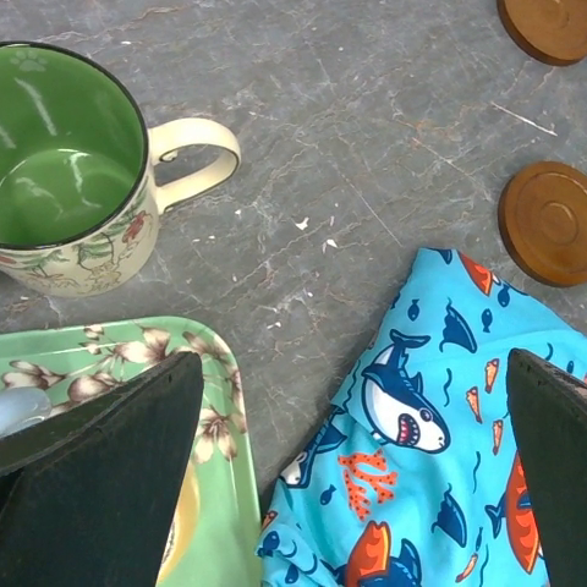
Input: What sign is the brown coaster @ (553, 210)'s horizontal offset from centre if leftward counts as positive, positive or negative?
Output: Negative
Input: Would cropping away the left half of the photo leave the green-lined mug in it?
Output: No
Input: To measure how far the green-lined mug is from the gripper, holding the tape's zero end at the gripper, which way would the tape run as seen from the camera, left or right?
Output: Left
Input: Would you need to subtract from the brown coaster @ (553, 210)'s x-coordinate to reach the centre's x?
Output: Yes
